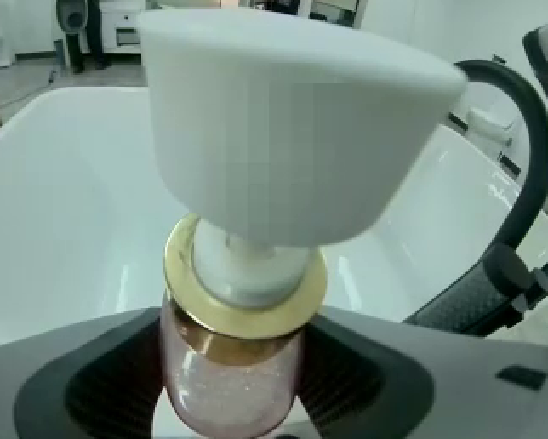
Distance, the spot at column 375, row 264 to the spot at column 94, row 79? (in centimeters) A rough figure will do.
Roughly 285 cm.
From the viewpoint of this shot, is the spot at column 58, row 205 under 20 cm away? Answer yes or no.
No.
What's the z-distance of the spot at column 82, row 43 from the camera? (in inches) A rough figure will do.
Roughly 73 in.
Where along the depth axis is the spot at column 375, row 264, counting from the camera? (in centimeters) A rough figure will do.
Roughly 100 cm.
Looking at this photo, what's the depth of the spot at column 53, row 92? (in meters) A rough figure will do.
Roughly 0.49 m.
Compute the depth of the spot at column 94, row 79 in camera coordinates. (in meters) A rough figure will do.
Roughly 1.94 m.
